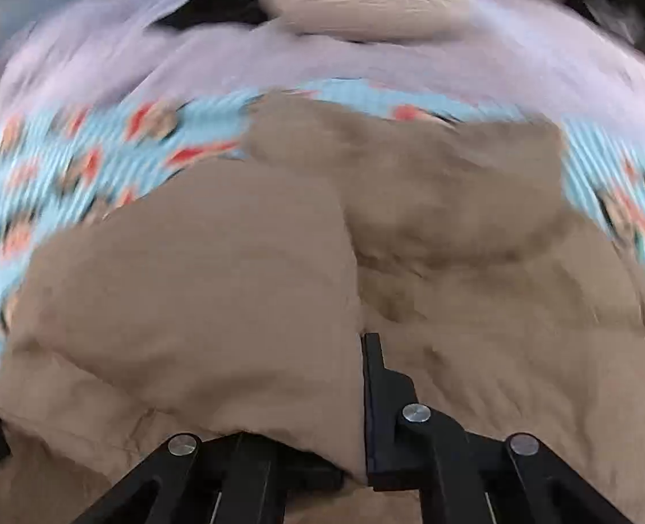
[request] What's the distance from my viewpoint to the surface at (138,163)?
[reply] Around 34.0 centimeters.
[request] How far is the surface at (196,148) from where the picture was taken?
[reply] Maybe 34.5 centimeters.
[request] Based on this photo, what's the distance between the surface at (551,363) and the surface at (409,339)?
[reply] I get 8.4 centimeters.
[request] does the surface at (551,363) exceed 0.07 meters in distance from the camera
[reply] yes
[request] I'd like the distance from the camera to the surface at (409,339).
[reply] The depth is 17.4 centimeters.
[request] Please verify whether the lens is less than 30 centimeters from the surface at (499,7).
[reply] no
